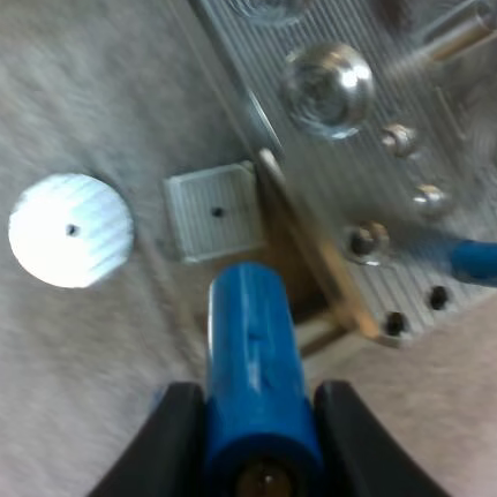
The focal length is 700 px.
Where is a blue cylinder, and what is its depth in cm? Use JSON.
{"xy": [260, 411], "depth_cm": 9.4}
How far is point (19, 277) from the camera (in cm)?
32.7
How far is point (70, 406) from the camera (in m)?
0.331
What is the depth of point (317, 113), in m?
0.293
